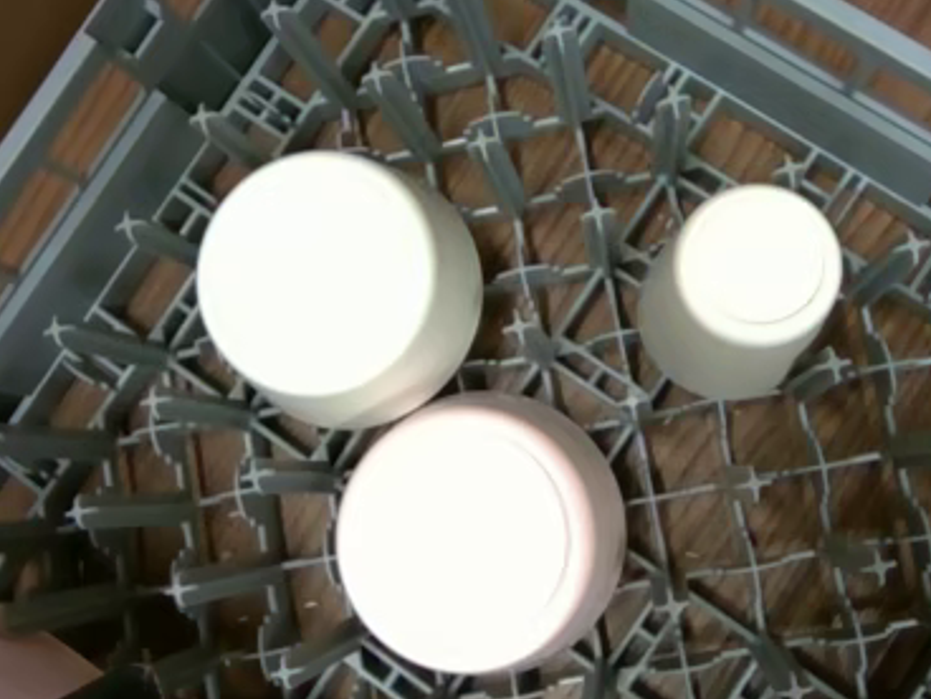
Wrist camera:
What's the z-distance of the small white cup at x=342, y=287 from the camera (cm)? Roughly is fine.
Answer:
Roughly 32 cm.
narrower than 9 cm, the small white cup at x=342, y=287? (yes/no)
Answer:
no
